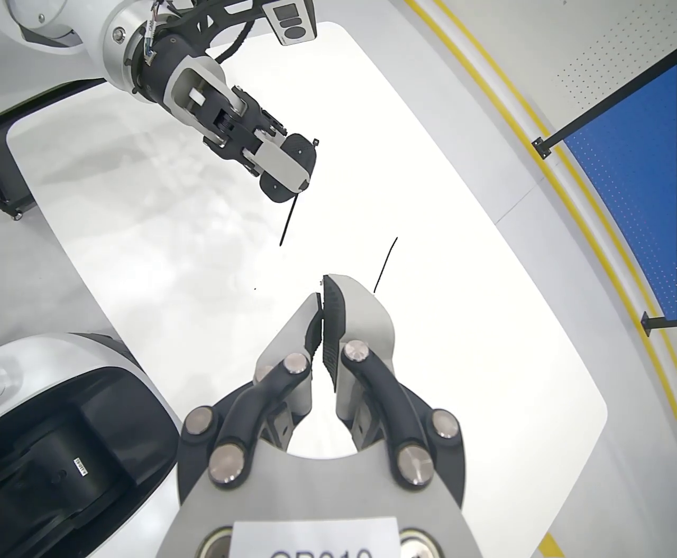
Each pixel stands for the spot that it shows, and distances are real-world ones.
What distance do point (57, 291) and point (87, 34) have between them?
0.819 metres

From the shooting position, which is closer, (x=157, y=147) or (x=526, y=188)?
(x=157, y=147)

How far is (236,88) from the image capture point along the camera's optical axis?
191 millimetres

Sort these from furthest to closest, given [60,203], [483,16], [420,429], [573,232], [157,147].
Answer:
1. [573,232]
2. [483,16]
3. [157,147]
4. [60,203]
5. [420,429]

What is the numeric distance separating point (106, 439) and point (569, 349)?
94.6cm

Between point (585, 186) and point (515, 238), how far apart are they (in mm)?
498

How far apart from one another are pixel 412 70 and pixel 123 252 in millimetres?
1521

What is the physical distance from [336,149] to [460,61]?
1.476 metres

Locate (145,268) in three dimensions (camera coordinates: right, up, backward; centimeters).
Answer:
(-22.4, -0.2, -30.5)

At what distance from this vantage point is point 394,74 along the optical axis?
47.95 inches

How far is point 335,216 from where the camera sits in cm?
39.5

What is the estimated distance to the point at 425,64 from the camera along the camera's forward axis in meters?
1.292

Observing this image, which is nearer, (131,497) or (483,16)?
(131,497)

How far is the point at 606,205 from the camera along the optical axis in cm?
116.6

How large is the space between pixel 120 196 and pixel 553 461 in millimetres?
771

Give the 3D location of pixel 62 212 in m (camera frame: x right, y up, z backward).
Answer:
(-0.323, 0.066, -0.290)

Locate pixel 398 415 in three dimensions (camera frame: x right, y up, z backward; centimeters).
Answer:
(1.7, -3.8, -6.5)

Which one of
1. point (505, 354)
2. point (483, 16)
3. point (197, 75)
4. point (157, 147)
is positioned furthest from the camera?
point (483, 16)

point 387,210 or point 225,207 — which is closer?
point 225,207

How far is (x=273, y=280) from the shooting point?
346 millimetres

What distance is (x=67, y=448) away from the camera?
1.533 ft

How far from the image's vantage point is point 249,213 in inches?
14.13

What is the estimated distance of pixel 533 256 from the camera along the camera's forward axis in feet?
3.938
